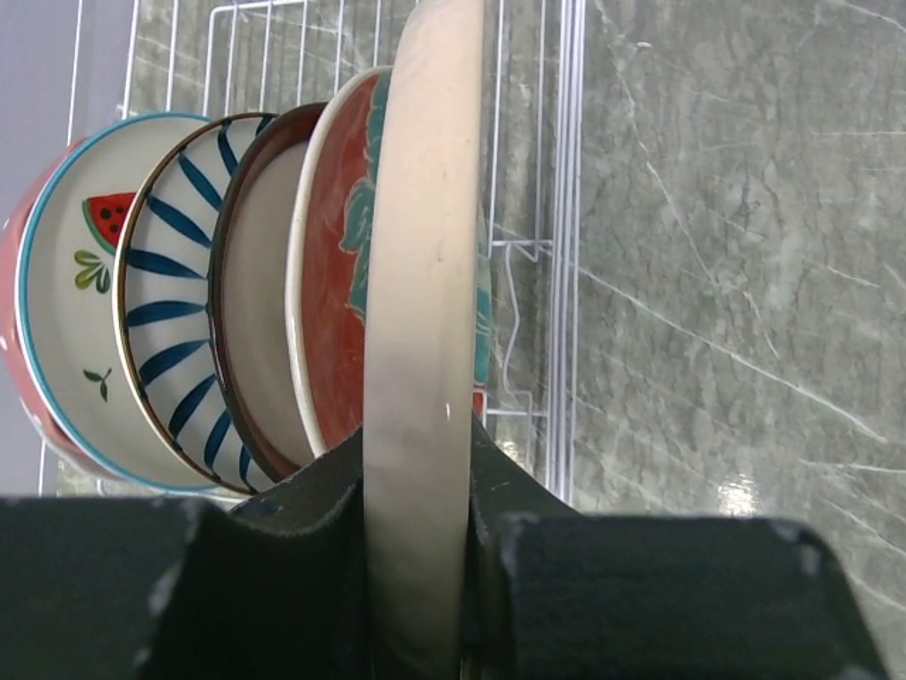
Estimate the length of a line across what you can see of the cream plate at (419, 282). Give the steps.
Real size ≈ 1.6 cm
Edge pixels: (363, 338), (474, 340)
Apparent size = √((474 - 363)² + (340 - 338)²) = 111 px
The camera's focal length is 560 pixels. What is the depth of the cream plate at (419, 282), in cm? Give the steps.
Distance from the camera = focal length · real size / apparent size = 560 · 1.6 / 111 = 8.1 cm
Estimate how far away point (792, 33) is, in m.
0.355
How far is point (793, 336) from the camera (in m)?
0.344
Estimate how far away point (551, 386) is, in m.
0.375
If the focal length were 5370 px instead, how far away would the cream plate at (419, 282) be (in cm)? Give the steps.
Distance from the camera = focal length · real size / apparent size = 5370 · 1.6 / 111 = 77.4 cm
